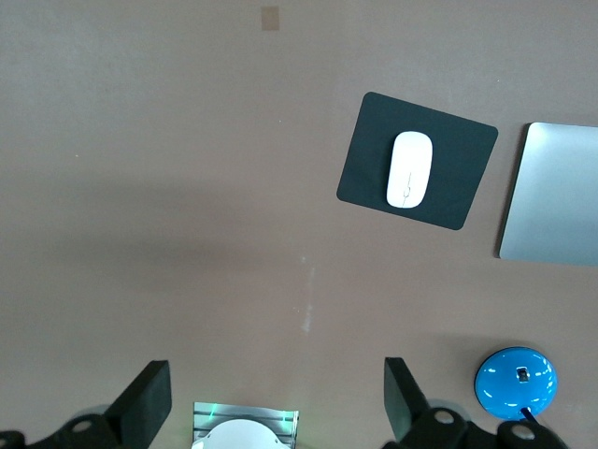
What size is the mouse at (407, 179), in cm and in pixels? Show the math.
True size: about 11.1 cm
Edges: (404, 207), (415, 131)
Size in the image = sqrt((415 - 404)^2 + (207 - 131)^2) = 77 px
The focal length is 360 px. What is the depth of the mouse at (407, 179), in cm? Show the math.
Depth = focal length * true size / size in the image = 360 * 11.1 / 77 = 51.9 cm
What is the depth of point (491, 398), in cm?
63.9
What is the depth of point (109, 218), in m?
0.569
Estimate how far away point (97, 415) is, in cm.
11.1
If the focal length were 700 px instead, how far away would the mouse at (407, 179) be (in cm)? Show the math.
Depth = focal length * true size / size in the image = 700 * 11.1 / 77 = 100.9 cm
